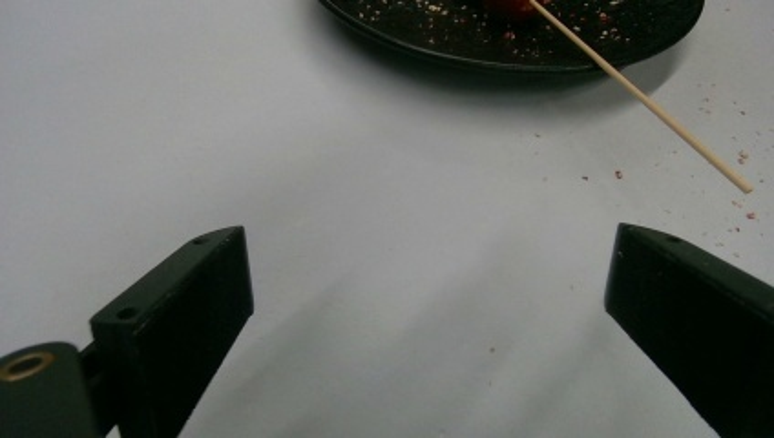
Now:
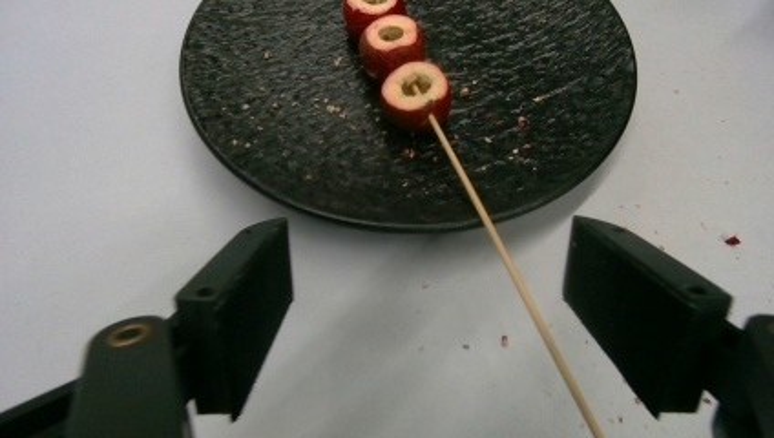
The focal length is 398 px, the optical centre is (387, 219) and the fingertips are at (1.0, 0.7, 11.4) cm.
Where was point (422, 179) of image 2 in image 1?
[529, 50]
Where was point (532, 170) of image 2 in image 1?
[625, 41]
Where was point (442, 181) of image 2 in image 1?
[547, 50]
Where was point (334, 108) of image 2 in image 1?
[436, 8]
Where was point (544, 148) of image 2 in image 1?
[631, 31]
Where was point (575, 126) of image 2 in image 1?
[655, 14]
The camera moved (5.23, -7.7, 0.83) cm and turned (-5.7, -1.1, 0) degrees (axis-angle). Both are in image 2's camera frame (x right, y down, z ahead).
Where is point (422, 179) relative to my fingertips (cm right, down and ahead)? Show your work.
In image 1: (529, 50)
Lens distortion: small
With the camera's turn undone = (529, 50) rotated by (5.7, 1.1, 0) degrees = (545, 0)
Parallax in y = 0 − 179 = -179 px
Pixels from centre = 0 − 219 = -219 px
Depth = (focal length × move down − pixels from centre × move ahead) / parallax = (398 × (-7.7) − (-219) × 0.83) / (-179) = (-3064.6 − (-181.77)) / (-179) = -2882.83 / (-179) = 16.1 cm
Right of the camera = (x − centre x) × depth / focal length = (422 − 387) × 16.1 / 398 = 1.4 cm
Down from the camera = (y − centre y) × depth / focal length = (179 − 219) × 16.1 / 398 = -1.6 cm
Offset = (right, down, depth) − fingertips = (1.4, -1.6, 16.1) − (1.0, 0.7, 11.4) = (0.4, -2.3, 4.7) cm
Between the fingers? no
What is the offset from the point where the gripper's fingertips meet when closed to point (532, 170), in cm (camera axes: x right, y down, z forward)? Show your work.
In image 1: (625, 41)
Lens distortion: small
With the camera's turn undone = (625, 41) rotated by (5.7, 1.1, 0) degrees = (648, -11)
Parallax in y = -11 − 170 = -181 px
Pixels from centre = -11 − 219 = -230 px
Depth = (focal length × move down − pixels from centre × move ahead) / parallax = (398 × (-7.7) − (-230) × 0.83) / (-181) = (-3064.6 − (-190.9)) / (-181) = -2873.7 / (-181) = 15.9 cm
Right of the camera = (x − centre x) × depth / focal length = (532 − 387) × 15.9 / 398 = 5.8 cm
Down from the camera = (y − centre y) × depth / focal length = (170 − 219) × 15.9 / 398 = -2.0 cm
Offset = (right, down, depth) − fingertips = (5.8, -2.0, 15.9) − (1.0, 0.7, 11.4) = (4.8, -2.7, 4.5) cm
Between the fingers? no
